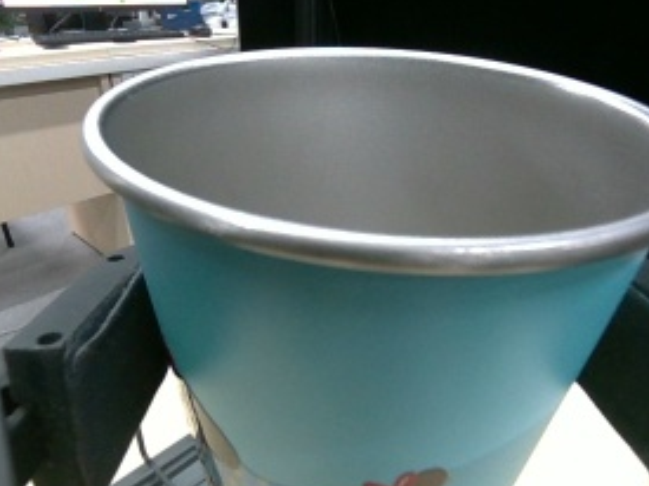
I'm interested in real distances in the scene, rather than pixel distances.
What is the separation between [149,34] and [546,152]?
5.962 feet

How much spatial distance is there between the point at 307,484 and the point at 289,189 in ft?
0.24

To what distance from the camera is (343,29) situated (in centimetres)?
123.6

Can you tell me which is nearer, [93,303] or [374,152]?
[93,303]

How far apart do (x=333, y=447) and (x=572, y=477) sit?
317mm

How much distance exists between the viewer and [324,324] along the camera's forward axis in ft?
0.17

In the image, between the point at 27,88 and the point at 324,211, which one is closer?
the point at 324,211

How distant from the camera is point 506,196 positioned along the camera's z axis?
0.368ft

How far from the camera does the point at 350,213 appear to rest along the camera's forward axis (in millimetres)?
136

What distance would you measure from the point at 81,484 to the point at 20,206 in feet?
5.35

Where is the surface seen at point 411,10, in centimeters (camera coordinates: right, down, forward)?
(18.6, -49.5, 107.7)

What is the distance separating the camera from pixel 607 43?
0.81 m

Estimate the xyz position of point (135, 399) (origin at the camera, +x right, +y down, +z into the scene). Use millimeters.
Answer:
(-31, 26, 84)

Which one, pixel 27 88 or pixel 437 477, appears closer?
pixel 437 477

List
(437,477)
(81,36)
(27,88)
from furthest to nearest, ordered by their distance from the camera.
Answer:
(81,36) → (27,88) → (437,477)

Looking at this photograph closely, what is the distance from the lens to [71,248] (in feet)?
6.53

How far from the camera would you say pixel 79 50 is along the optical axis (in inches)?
56.32

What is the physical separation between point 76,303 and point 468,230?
87 millimetres

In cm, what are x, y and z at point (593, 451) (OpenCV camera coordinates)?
(17.5, 13.6, 33.4)

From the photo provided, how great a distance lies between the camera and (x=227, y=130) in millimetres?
108

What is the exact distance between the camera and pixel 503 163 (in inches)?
4.39

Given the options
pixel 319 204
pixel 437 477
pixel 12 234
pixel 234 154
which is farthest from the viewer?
pixel 12 234

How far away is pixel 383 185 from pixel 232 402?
0.08 m
